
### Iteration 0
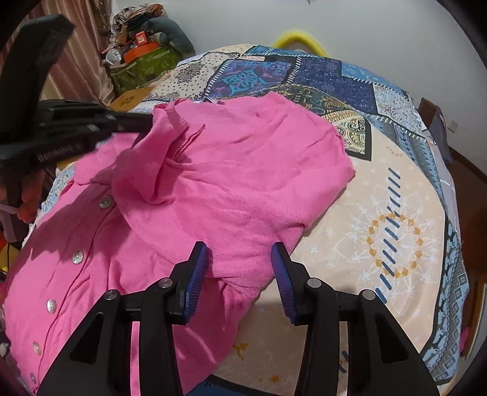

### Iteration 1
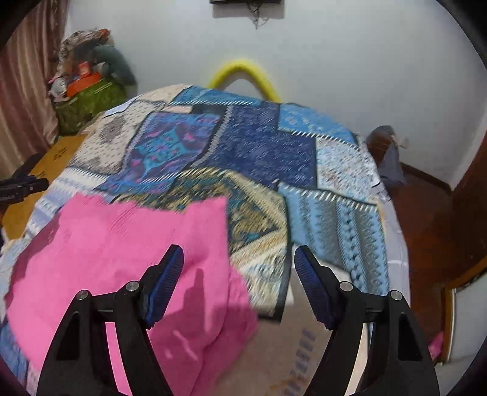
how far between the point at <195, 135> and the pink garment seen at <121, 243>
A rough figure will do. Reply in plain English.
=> About 11 inches.
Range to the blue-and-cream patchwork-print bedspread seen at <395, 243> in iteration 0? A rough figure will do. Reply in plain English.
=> It's roughly 4 inches from the lens.
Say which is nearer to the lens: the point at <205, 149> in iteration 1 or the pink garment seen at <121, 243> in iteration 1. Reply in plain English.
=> The pink garment seen at <121, 243> in iteration 1 is closest.
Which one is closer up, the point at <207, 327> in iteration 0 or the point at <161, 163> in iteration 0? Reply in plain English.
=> Pretty sure it's the point at <207, 327> in iteration 0.
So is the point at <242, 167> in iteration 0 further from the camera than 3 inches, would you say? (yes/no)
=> yes
